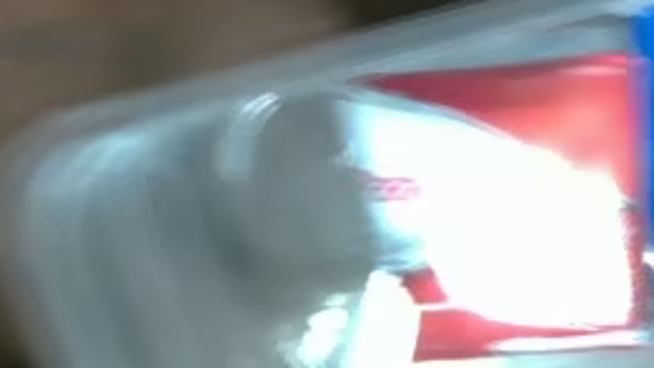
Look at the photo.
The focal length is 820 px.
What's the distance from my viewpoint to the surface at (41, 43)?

23.7cm

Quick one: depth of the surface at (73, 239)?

25.1cm

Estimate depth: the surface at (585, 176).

21.8cm

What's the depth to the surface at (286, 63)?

23.5cm

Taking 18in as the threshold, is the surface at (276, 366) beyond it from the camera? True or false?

false

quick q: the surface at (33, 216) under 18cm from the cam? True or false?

false

